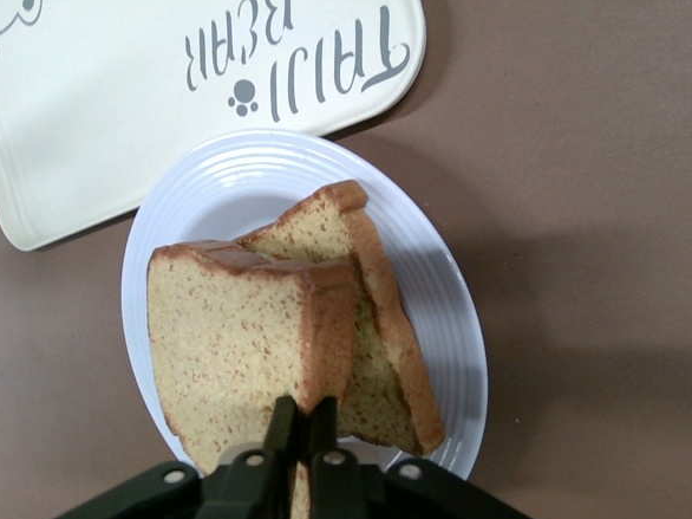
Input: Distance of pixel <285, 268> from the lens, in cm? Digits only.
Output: 15.4
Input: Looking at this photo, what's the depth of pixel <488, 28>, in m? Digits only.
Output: 0.187
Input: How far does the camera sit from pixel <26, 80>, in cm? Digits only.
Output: 33.7
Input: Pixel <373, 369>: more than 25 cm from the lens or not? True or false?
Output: false
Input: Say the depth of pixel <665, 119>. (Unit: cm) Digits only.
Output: 16.6
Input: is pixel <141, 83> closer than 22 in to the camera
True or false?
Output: true
